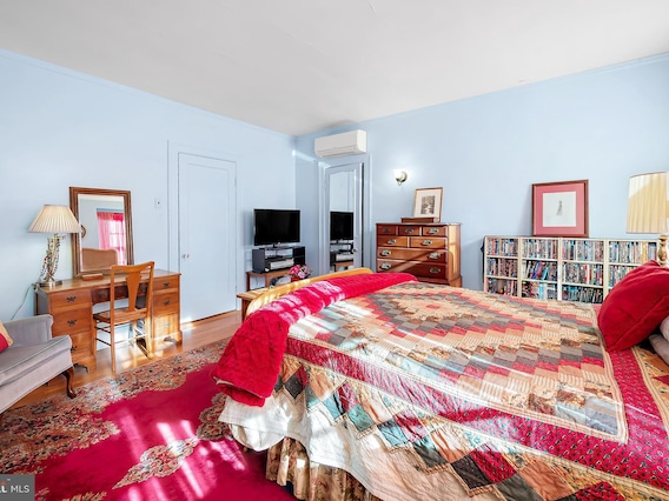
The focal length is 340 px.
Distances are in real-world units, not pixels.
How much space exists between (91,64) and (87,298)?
2.15 m

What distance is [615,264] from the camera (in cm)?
313

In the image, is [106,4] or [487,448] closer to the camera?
[487,448]

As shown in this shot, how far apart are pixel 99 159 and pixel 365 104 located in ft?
9.87

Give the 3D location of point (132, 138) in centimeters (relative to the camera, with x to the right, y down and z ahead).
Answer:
(-223, -124, 374)

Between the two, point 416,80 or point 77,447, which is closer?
point 77,447

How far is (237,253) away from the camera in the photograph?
16.3 ft

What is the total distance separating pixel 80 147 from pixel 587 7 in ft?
14.5

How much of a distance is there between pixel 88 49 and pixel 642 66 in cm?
489

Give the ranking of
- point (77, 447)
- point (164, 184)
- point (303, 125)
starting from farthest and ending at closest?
point (303, 125) > point (164, 184) > point (77, 447)

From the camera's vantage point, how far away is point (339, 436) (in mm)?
1467

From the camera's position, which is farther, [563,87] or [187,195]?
[187,195]

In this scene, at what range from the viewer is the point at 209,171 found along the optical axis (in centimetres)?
452

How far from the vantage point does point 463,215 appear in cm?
414

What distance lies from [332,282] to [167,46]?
94.1 inches

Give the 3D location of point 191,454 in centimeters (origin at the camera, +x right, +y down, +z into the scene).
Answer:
(-80, 114, 190)

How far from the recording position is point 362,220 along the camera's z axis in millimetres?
4975

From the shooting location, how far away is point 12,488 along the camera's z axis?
5.23 ft

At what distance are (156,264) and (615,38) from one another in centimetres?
492

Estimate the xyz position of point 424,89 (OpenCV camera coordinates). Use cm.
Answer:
(99, -176, 376)

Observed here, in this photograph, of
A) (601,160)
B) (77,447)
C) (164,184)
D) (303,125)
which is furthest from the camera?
(303,125)

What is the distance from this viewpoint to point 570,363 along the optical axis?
1295 millimetres

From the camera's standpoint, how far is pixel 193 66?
318 cm
